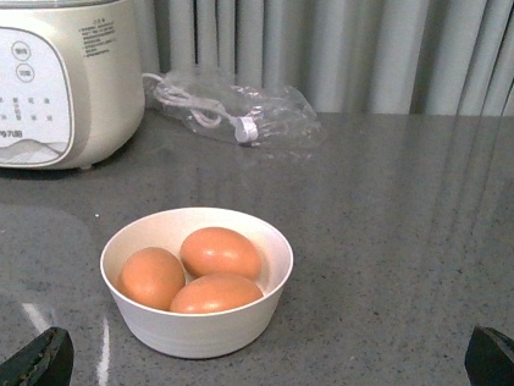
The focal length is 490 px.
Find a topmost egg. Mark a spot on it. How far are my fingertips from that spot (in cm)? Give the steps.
Where the fingertips would meet: at (259, 341), depth ≈ 10.0 cm
Topmost egg: at (215, 249), depth ≈ 32.6 cm
Forward = object depth − fingertip depth = 32.6 − 10.0 = 22.6 cm
Right of the fingertips ≈ -1.1 cm
Down from the fingertips ≈ -1.1 cm
Distance = √(forward² + right² + down²) = √(22.6² + (-1.1)² + (-1.1)²) = 22.7 cm
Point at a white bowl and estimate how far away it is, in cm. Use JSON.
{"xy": [177, 335], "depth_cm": 26.7}
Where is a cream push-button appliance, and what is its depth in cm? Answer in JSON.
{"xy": [26, 49], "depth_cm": 42.7}
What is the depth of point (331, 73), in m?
0.699
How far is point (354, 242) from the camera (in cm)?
40.3
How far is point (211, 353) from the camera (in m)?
0.282
